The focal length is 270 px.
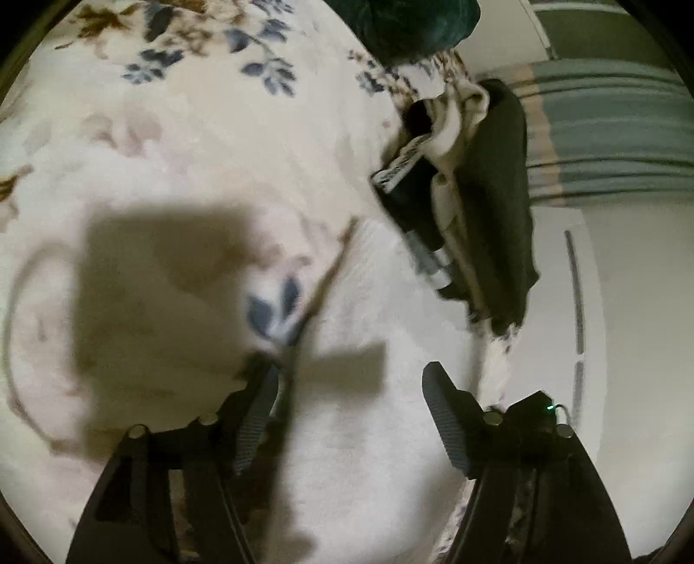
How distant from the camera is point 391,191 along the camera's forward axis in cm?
23.3

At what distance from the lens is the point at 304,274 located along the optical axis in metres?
0.170

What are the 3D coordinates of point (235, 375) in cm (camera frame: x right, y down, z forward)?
(-6.4, 4.4, 13.3)

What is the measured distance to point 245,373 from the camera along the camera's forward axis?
13.8 centimetres

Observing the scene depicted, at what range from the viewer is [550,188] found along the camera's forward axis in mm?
1133

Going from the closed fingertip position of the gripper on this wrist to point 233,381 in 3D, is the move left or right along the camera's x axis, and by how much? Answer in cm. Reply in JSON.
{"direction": "left", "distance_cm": 6.5}

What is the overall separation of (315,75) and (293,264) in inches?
6.87

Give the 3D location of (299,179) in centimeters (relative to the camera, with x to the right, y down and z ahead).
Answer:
(-3.6, -8.1, 17.0)

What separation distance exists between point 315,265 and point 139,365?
0.126m

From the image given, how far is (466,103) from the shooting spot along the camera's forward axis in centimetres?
20.4

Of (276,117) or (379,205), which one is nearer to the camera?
(276,117)

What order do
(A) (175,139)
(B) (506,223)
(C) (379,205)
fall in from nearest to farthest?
(A) (175,139) < (B) (506,223) < (C) (379,205)

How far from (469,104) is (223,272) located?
274 mm

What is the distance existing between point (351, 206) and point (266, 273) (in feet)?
0.334

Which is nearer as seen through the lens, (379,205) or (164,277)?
(164,277)

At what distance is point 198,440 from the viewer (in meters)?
0.064

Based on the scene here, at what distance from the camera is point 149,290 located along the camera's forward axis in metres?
0.098

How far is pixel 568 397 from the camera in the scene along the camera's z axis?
721 mm

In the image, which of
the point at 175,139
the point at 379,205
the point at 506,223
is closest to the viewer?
the point at 175,139

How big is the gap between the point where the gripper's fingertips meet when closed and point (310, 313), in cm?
5.7

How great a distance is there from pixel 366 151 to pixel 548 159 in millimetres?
1454

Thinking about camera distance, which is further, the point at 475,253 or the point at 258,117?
the point at 475,253

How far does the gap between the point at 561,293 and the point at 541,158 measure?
751 mm

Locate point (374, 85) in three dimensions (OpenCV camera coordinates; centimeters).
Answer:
(2.8, -24.7, 23.9)

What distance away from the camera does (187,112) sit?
0.093m

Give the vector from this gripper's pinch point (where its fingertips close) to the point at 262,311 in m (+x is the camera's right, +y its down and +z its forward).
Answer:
(-0.050, -0.026, 0.016)

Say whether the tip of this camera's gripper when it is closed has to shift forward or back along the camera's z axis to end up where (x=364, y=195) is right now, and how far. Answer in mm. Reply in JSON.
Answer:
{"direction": "forward", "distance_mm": 96}
